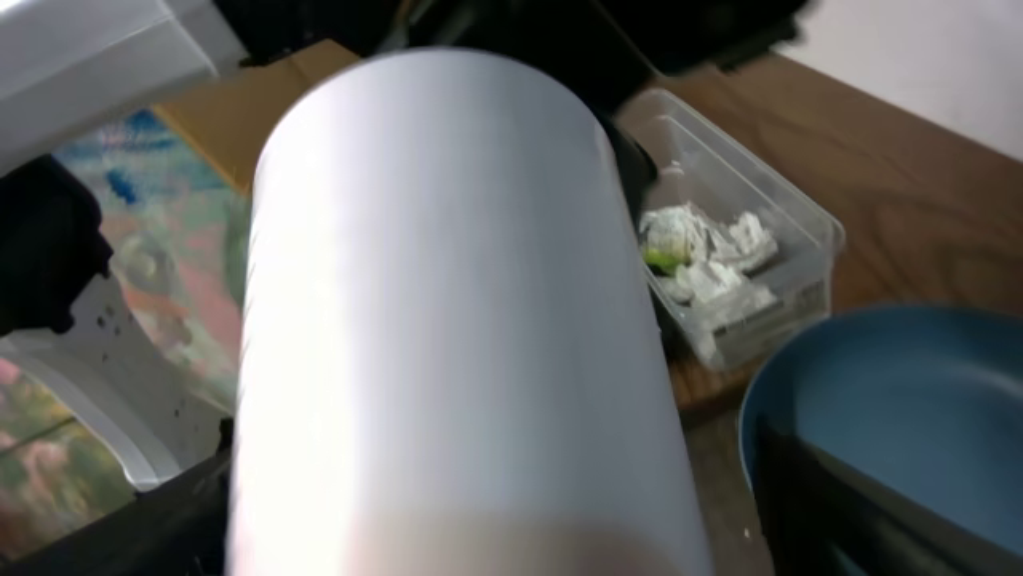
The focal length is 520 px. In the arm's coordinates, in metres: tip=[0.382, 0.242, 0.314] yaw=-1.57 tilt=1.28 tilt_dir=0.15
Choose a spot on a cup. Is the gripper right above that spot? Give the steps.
Cup: pixel (448, 320)
Spot straight below the gripper: (505, 476)
Error right in the picture ≈ 0.013 m, ignoring height (the point only appears left of the landing spot because of the viewpoint)
Error up in the picture ≈ -0.001 m
Picture right, in the arm's axes = (cos(yaw), sin(yaw)) = (cos(-1.57), sin(-1.57)) = (0.001, -1.000)
Picture up, in the arm's axes = (-sin(yaw), cos(yaw)) = (1.000, 0.001)
Move = error right · picture right + error up · picture up = 0.013 · (0.001, -1.000) + (-0.001) · (1.000, 0.001) = (-0.001, -0.013) m
Goal = tip + move = (0.382, 0.242) + (-0.001, -0.013) = (0.381, 0.229) m
Length of the move = √((-0.001)² + (-0.013)²) = 0.013 m
Lined up (within 0.02 m)? 0.013 < 0.02, so yes
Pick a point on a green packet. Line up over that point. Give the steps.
Green packet: pixel (662, 258)
Spot straight below the gripper: (505, 476)
Error right in the picture ≈ 0.024 m
Error up in the picture ≈ 0.342 m
Picture right, in the arm's axes = (cos(yaw), sin(yaw)) = (cos(-1.57), sin(-1.57)) = (0.001, -1.000)
Picture up, in the arm's axes = (-sin(yaw), cos(yaw)) = (1.000, 0.001)
Move = error right · picture right + error up · picture up = 0.024 · (0.001, -1.000) + 0.342 · (1.000, 0.001) = (0.342, -0.024) m
Goal = tip + move = (0.382, 0.242) + (0.342, -0.024) = (0.724, 0.218) m
Length of the move = √(0.342² + (-0.024)²) = 0.343 m
Lined up before the move (within 0.02 m)? 0.343 ≥ 0.02, so no
